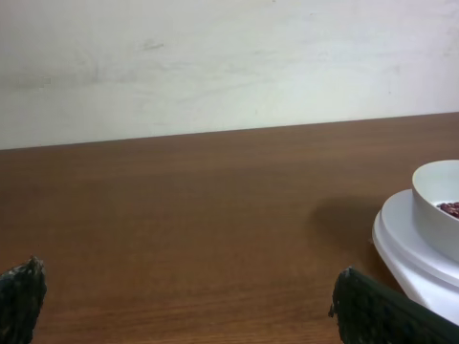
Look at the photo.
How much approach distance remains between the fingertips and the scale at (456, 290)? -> about 108 mm
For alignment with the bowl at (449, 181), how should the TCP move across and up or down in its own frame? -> right 254 mm / down 70 mm
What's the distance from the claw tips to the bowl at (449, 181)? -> about 331 mm
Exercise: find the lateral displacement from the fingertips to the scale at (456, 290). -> right 209 mm
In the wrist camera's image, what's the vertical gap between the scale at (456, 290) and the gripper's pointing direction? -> down 120 mm
